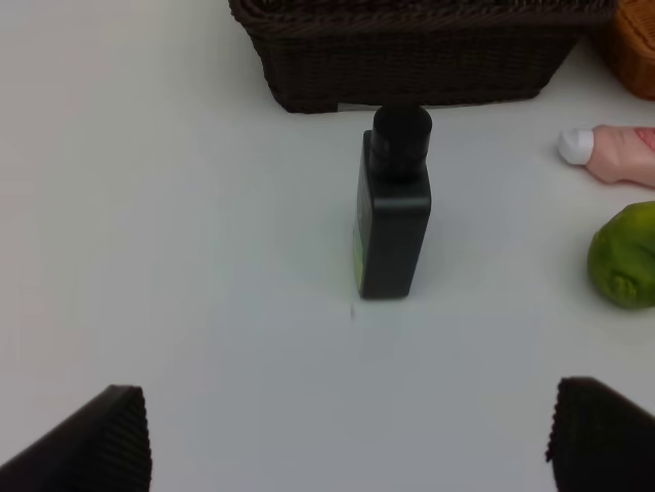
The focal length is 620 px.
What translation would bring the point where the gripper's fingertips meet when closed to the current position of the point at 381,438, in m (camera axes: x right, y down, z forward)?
(0.025, 0.080, 0.240)

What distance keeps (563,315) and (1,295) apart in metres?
0.370

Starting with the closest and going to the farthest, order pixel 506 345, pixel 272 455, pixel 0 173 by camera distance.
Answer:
1. pixel 272 455
2. pixel 506 345
3. pixel 0 173

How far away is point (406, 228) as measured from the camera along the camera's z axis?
334 mm

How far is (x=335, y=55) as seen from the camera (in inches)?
18.14

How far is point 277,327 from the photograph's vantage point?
0.404 m

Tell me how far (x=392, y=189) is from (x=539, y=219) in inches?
7.50

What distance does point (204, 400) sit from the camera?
373 millimetres

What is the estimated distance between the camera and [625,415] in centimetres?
10.1

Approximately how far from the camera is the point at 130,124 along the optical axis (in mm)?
503

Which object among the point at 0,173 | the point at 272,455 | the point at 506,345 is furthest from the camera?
the point at 0,173

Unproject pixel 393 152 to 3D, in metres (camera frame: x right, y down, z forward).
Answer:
(0.029, -0.047, 0.301)

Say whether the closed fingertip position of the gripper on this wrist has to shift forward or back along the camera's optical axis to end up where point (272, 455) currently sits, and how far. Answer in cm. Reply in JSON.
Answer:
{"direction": "forward", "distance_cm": 23.3}

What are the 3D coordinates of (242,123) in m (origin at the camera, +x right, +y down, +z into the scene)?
(-0.075, -0.104, 0.510)

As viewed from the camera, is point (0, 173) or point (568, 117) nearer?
point (0, 173)

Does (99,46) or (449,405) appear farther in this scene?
(99,46)

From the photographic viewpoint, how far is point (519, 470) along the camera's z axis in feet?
1.171

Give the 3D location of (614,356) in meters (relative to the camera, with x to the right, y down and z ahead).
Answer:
(0.180, 0.068, 0.401)

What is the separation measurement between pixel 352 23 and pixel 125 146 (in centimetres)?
20.0

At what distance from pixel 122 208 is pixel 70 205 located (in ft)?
0.122

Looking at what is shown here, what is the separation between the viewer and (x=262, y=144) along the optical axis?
0.498 m

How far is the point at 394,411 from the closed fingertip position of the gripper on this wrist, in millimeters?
261

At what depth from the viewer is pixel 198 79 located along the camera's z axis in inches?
21.18

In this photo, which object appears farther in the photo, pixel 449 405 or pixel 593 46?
pixel 593 46

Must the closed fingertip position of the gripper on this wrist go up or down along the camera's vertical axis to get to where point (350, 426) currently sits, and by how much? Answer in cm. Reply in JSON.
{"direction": "down", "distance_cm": 7.4}

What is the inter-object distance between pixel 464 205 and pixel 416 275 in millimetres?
76

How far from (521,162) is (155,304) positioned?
0.301 m
